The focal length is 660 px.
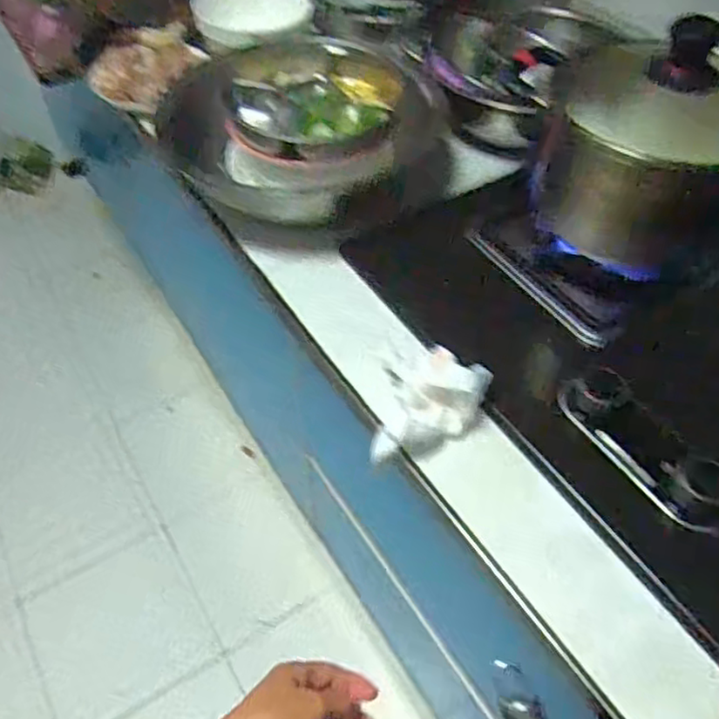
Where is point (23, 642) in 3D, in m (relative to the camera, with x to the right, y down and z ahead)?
(-0.645, 0.544, 1.262)

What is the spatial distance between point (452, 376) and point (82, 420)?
4.031 feet

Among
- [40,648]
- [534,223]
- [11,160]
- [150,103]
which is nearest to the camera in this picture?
[534,223]

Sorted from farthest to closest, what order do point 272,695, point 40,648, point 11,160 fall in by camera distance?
point 11,160, point 40,648, point 272,695

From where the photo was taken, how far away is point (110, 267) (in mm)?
1884

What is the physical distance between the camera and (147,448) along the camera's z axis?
1519 mm

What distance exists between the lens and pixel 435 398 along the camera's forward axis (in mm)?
598

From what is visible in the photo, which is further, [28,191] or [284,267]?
[28,191]

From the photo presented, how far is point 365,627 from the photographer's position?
125.6 centimetres

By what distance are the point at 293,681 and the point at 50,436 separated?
4.297ft

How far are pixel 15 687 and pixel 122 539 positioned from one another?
1.058ft

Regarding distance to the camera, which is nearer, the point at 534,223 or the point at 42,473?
the point at 534,223

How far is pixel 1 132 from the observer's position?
209.6 centimetres

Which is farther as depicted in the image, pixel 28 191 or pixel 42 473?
pixel 28 191

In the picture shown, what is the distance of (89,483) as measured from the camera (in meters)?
1.473

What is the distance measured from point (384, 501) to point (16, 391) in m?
1.050

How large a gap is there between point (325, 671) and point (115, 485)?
1.144 meters

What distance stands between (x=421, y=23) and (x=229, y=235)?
1.458 feet

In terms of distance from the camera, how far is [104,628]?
4.334ft

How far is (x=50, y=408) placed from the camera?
156.9 centimetres

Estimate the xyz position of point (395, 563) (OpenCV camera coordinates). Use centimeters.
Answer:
(5.3, 30.6, 100.0)

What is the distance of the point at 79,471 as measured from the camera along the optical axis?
1499 millimetres

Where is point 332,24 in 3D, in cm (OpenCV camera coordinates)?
(-4.1, -50.8, 100.1)
